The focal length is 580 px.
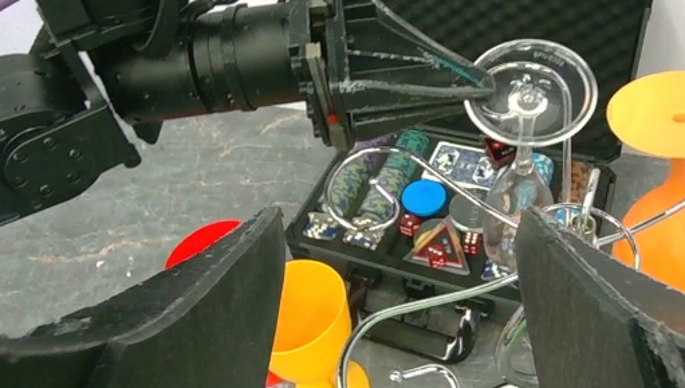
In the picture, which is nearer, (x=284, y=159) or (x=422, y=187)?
(x=422, y=187)

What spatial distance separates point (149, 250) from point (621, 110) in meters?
0.609

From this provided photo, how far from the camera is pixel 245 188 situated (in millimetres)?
796

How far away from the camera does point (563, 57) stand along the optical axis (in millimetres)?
300

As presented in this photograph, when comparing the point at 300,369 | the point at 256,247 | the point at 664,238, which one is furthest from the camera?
the point at 300,369

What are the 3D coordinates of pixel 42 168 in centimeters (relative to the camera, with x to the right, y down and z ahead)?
(-14.3, -1.3, 29.4)

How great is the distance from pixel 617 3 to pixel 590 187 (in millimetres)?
195

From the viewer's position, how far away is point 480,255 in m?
0.592

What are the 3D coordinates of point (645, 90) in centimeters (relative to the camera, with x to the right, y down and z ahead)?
(17.0, -5.8, 30.5)

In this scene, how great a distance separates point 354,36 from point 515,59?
0.297 ft

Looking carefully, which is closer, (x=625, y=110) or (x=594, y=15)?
(x=625, y=110)

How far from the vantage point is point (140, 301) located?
92mm

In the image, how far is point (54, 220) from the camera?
2.695 feet

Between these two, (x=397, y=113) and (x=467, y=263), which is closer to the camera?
(x=397, y=113)

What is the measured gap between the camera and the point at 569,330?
10.0 centimetres

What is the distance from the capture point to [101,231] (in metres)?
0.792

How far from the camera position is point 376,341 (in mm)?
605

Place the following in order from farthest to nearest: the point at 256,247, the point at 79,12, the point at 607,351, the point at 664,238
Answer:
1. the point at 664,238
2. the point at 79,12
3. the point at 256,247
4. the point at 607,351

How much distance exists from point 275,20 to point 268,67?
2.5 centimetres

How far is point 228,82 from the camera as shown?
1.027 ft

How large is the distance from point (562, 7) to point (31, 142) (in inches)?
19.98

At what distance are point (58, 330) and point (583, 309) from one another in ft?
0.249

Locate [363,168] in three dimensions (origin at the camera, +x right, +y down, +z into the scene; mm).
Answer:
(28, -31, 694)
